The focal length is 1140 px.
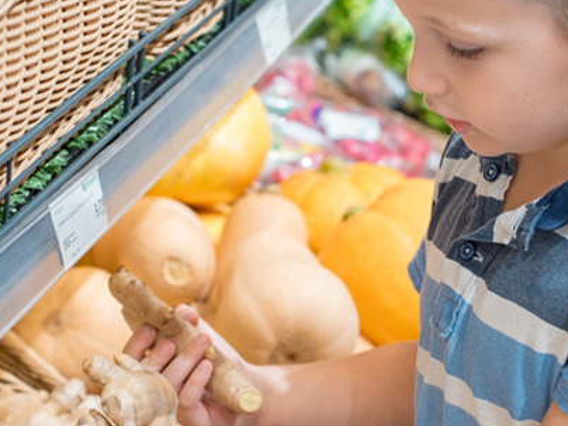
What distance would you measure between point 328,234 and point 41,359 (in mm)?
545

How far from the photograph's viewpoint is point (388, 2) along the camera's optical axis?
260 cm

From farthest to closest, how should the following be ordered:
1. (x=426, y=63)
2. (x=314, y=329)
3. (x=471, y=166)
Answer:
1. (x=314, y=329)
2. (x=471, y=166)
3. (x=426, y=63)

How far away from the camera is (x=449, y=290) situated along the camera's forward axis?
941 mm

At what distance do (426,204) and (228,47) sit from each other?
0.52m

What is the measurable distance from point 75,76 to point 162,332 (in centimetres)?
22

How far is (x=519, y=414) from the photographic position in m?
0.88

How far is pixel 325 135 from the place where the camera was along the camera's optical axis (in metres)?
2.16

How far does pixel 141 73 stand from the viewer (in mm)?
1003

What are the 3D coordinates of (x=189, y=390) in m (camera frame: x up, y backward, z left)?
(-0.15, -0.96, 0.08)

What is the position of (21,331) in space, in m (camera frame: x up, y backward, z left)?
(-0.14, -1.32, 0.30)

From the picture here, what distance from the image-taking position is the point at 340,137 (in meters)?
2.15

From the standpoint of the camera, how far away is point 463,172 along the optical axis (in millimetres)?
1028

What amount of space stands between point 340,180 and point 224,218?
0.68ft

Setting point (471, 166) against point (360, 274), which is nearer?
point (471, 166)

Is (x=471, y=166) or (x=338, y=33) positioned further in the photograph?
(x=338, y=33)

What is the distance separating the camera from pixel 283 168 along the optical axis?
1.97 meters

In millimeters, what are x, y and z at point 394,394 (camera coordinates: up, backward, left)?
(-180, -1118, -109)

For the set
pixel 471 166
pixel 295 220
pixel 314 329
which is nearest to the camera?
pixel 471 166

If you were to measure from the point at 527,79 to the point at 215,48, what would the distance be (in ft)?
1.49

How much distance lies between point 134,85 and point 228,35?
0.63 ft

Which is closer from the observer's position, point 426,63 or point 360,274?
point 426,63

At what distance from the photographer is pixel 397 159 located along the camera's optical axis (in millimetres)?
2126
